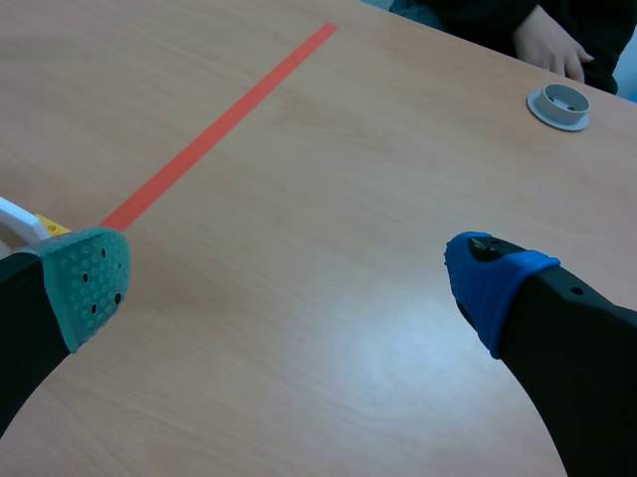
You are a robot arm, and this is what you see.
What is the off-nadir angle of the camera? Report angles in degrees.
34
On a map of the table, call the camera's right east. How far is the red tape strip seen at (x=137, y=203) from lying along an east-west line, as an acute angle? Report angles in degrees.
62
